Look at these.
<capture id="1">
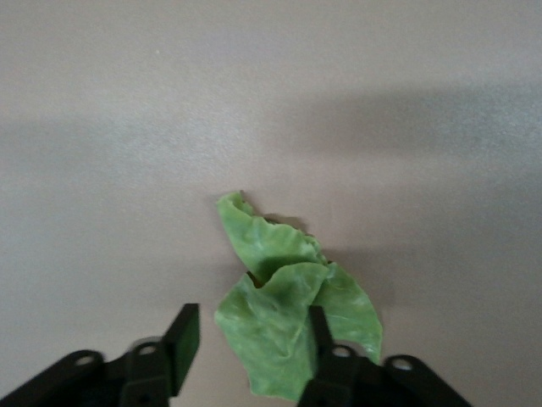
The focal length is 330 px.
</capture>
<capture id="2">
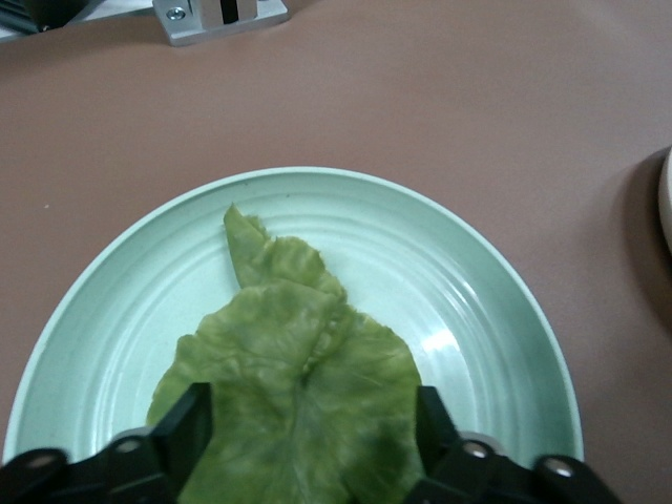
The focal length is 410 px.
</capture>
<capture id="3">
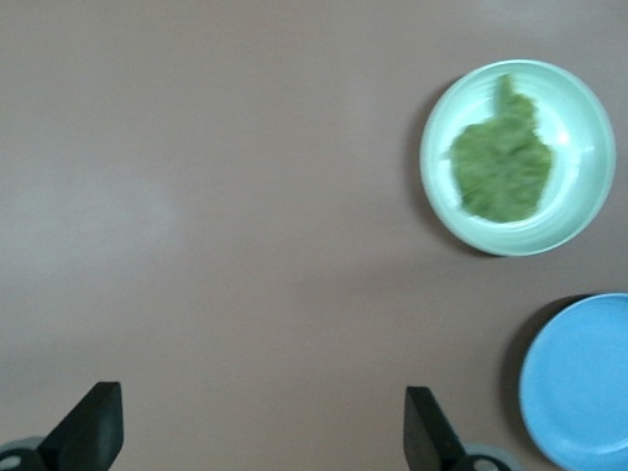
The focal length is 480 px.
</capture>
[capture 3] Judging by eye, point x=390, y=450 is 526 mm from the camera.
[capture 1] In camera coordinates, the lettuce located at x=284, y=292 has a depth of 166 mm.
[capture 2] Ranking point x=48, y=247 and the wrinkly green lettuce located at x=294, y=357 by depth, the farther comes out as point x=48, y=247.
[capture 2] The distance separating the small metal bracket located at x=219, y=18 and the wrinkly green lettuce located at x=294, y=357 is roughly 224 mm.
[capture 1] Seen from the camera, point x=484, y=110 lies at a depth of 165 mm.
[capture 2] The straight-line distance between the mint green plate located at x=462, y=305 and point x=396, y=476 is 74 mm.
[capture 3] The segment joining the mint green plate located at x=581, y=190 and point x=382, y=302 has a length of 238 mm.
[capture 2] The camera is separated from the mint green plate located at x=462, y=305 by 178 mm.
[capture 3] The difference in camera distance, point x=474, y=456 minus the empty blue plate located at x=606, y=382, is -418 mm.
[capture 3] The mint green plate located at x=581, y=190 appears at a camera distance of 509 mm.
